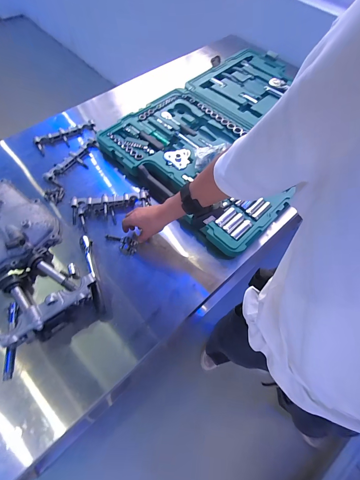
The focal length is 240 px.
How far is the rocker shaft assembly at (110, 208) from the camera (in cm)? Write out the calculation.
Edge pixels: (71, 213), (150, 204)
Actual span: about 20.9 cm
Span in pixels = sqrt((150 - 71)^2 + (213 - 204)^2) = 80 px
Depth = focal length * actual span / span in pixels = 240 * 20.9 / 80 = 62.7 cm
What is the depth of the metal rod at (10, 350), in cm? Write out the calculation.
Edge pixels: (14, 302), (8, 380)
Actual span: about 15.7 cm
Span in pixels = sqrt((14 - 8)^2 + (380 - 302)^2) = 78 px
Depth = focal length * actual span / span in pixels = 240 * 15.7 / 78 = 48.3 cm
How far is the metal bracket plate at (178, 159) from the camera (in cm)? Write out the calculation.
Edge pixels: (163, 156), (190, 156)
Actual span: about 7.6 cm
Span in pixels = 190 - 163 = 27 px
Depth = focal length * actual span / span in pixels = 240 * 7.6 / 27 = 67.6 cm
